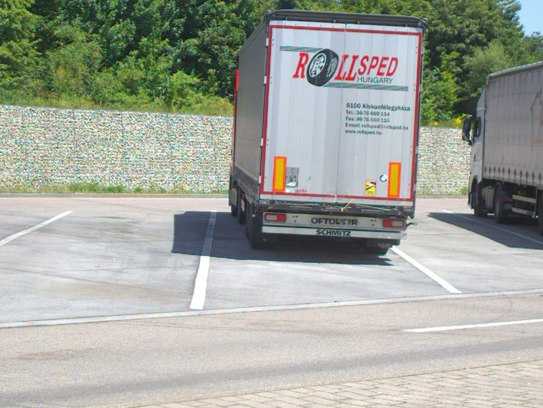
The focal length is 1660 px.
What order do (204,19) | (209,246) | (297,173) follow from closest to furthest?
(297,173) < (209,246) < (204,19)

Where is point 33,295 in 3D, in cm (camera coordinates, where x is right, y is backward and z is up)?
(-286, -1979, -109)

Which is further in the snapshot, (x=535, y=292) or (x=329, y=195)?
(x=329, y=195)

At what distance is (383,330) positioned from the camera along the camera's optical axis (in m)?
16.6

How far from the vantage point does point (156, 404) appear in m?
10.7

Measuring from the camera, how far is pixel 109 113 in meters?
52.4

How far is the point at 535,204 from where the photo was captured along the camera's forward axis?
140 feet

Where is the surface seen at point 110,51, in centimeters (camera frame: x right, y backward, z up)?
(-541, -5559, 508)

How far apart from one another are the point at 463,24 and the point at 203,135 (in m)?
19.4

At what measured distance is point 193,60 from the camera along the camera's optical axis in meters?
59.3

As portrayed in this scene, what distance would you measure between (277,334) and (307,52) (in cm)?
1122

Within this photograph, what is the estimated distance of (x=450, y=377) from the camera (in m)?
11.4

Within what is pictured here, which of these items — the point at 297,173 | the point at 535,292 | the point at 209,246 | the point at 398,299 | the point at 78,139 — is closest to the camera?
the point at 398,299

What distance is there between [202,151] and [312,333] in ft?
128

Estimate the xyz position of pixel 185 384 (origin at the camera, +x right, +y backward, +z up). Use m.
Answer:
(-0.62, -11.78, -1.28)

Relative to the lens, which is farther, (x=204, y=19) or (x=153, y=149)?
(x=204, y=19)

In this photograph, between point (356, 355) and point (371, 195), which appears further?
point (371, 195)

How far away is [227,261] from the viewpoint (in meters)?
26.3

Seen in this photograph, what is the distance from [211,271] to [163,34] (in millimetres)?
34045

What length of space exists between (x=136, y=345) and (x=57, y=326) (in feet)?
7.72

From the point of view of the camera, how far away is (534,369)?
12.0 metres

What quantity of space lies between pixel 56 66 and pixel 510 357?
40.9 meters

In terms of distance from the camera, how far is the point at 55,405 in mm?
10588
